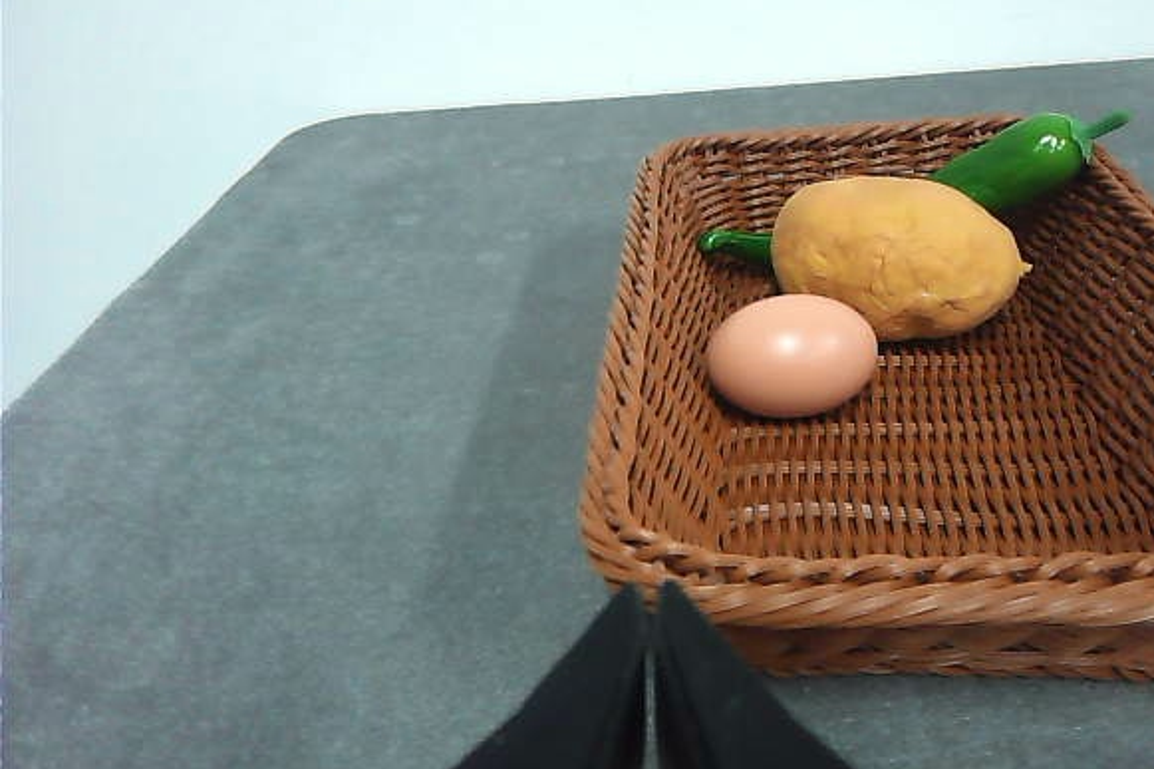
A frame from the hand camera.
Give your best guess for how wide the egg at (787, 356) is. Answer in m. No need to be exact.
0.06
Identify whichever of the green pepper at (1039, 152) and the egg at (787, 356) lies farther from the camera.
green pepper
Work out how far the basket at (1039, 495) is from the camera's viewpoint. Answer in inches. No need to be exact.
11
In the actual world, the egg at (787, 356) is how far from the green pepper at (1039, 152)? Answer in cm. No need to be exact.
15
